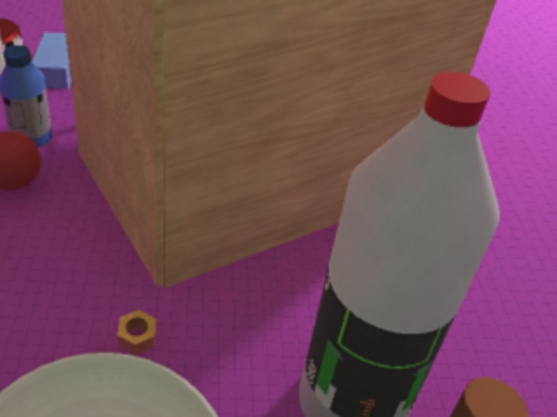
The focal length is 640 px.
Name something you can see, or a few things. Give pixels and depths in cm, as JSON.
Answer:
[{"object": "block", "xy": [53, 59], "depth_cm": 83.3}, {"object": "ball", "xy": [9, 160], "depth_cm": 64.6}]

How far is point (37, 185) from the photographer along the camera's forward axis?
702mm

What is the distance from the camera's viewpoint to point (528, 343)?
631mm

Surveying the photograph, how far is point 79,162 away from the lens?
0.738m

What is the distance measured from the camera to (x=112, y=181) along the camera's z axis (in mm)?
652

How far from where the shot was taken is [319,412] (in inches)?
20.49
